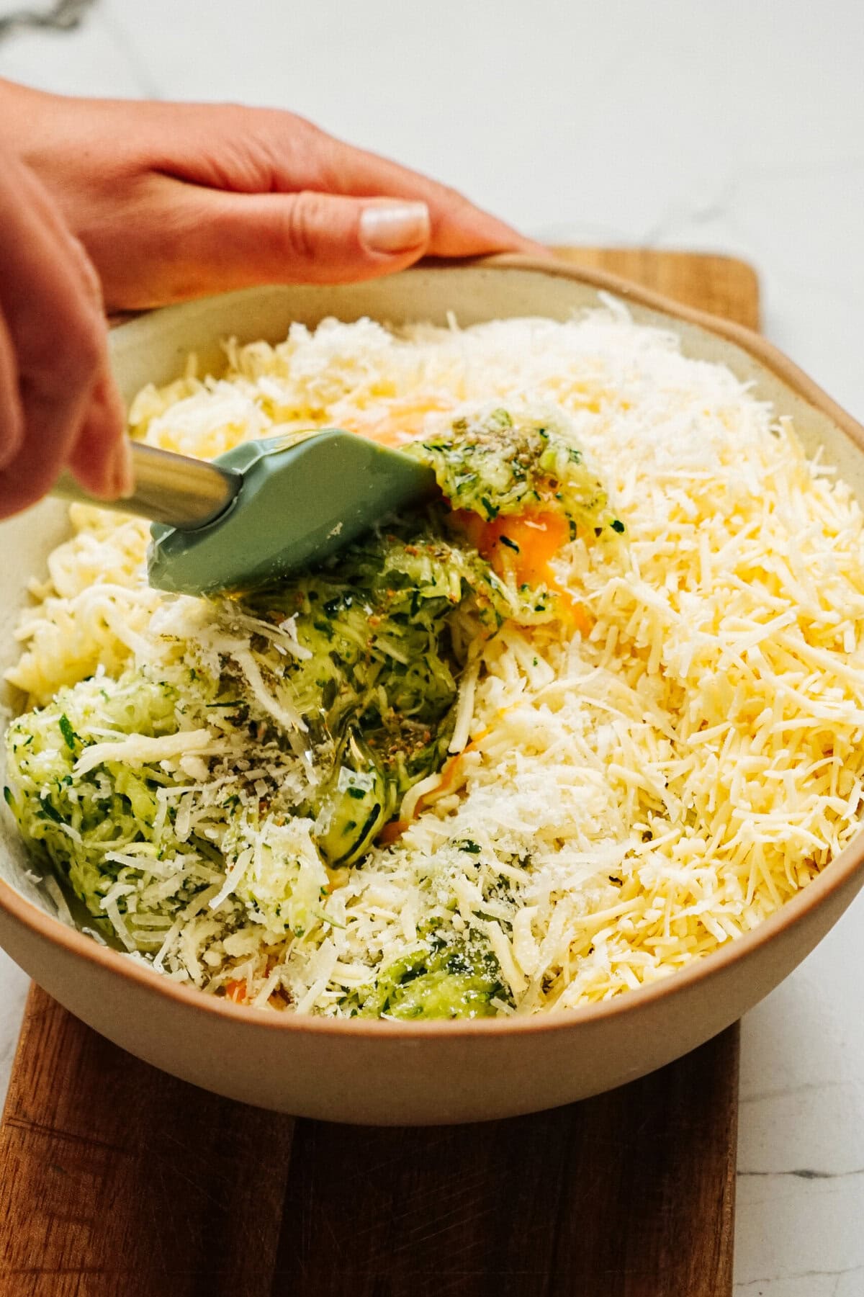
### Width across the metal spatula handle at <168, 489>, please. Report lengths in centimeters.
1.9cm.

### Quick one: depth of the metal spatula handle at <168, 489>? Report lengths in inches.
20.5in.

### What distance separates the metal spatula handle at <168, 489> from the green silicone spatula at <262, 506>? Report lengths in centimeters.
3.2cm.

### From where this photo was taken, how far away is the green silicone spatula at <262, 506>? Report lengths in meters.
0.541m.

